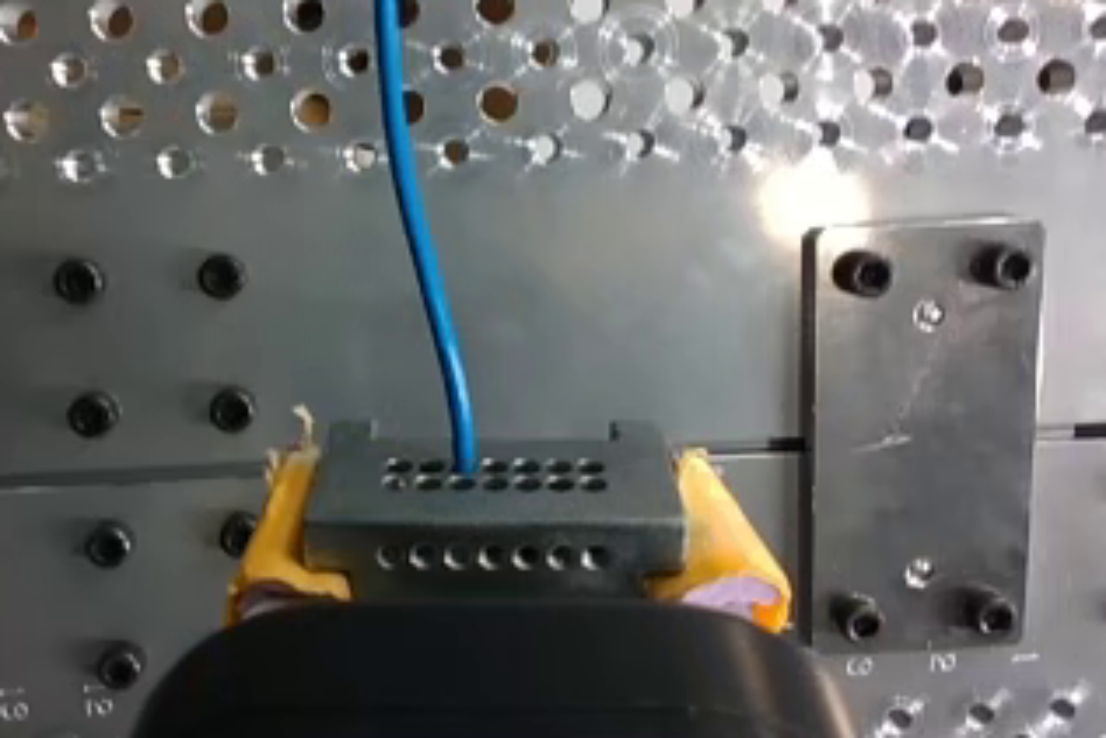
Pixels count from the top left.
Give me the width of the bolted metal plate near x=922, y=348, please. [inches]
=> 2 in
Estimate the camera's range to the bolted metal plate near x=922, y=348. [inches]
=> 9 in
Figure out the length of the bolted metal plate near x=922, y=348. [inches]
=> 4 in
